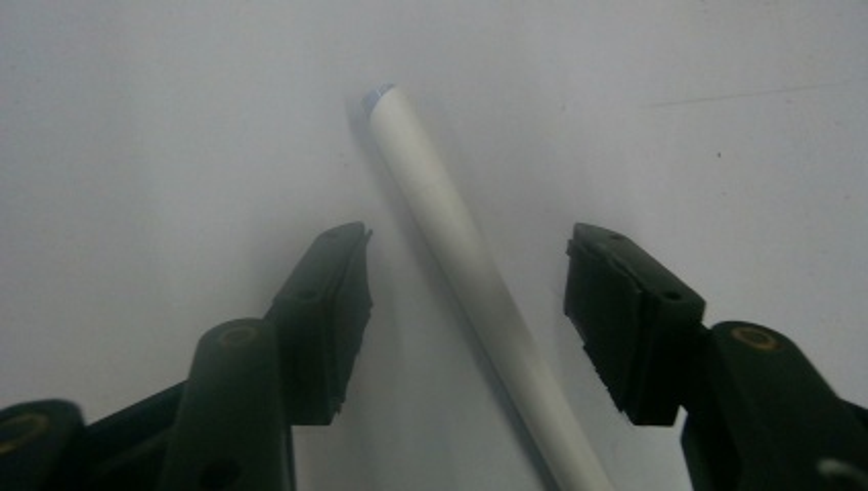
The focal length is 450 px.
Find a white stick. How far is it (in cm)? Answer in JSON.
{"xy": [461, 269], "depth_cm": 11.5}
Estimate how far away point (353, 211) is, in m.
0.119
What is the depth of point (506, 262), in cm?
12.9
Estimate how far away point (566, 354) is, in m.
0.132
